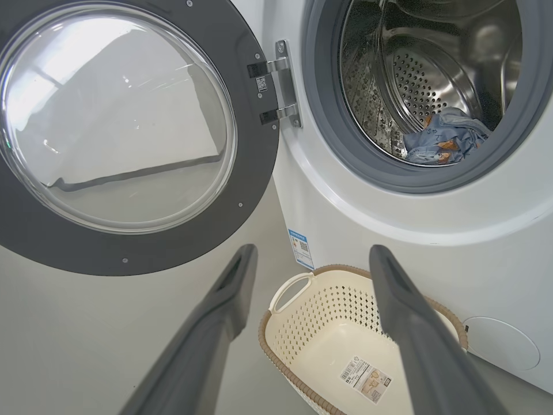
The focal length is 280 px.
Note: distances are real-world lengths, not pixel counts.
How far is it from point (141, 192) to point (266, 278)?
410 mm

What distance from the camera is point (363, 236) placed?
48.2 cm

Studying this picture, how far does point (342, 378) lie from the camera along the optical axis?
0.46 metres

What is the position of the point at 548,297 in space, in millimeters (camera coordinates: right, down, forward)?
(308, 102, 285)

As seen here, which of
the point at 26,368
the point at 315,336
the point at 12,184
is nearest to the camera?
the point at 12,184

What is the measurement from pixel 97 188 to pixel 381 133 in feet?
1.66

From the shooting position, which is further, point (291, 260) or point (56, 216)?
point (291, 260)

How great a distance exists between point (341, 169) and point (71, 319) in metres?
0.79

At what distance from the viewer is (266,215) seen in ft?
3.29

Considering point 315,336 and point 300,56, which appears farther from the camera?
point 315,336

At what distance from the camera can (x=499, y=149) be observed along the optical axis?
0.27 metres

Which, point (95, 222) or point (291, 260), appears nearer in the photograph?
point (95, 222)

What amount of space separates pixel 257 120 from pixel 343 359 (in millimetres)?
436

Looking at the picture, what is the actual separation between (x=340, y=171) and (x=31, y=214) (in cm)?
43.1

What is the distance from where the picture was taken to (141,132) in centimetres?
38.5

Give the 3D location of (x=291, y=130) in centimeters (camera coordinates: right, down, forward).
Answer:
(2.7, -13.8, 50.7)

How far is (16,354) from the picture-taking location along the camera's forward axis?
0.69 metres

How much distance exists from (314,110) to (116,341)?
0.67 meters

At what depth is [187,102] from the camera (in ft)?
1.29

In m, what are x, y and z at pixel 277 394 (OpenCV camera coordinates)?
(0.002, 0.316, 0.472)

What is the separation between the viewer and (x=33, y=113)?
32.8 cm

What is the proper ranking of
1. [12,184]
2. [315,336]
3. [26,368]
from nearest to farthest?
1. [12,184]
2. [315,336]
3. [26,368]

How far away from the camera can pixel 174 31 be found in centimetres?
35.5
